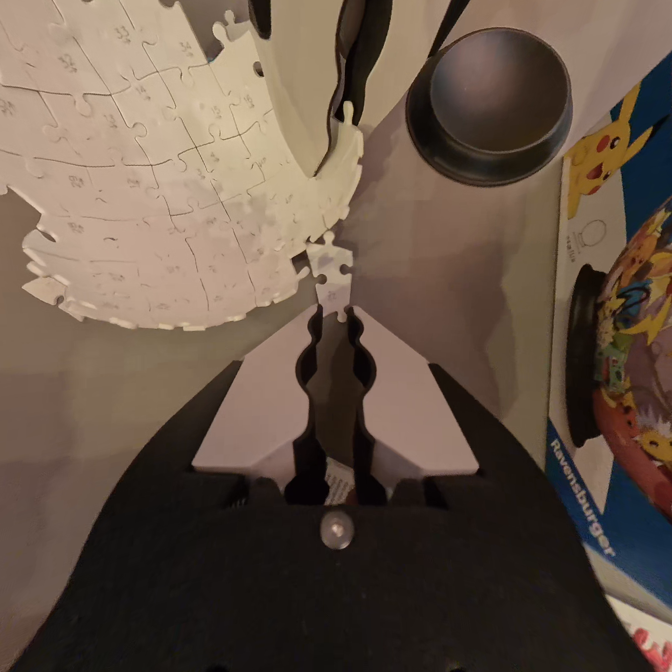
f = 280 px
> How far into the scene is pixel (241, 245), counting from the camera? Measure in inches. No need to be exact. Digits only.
6
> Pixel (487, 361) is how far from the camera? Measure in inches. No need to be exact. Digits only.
6
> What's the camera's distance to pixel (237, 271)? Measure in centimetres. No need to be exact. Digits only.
14
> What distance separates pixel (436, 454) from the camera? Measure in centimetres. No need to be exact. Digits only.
7
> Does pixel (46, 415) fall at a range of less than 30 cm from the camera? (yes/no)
Yes
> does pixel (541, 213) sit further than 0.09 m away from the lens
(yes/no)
Yes
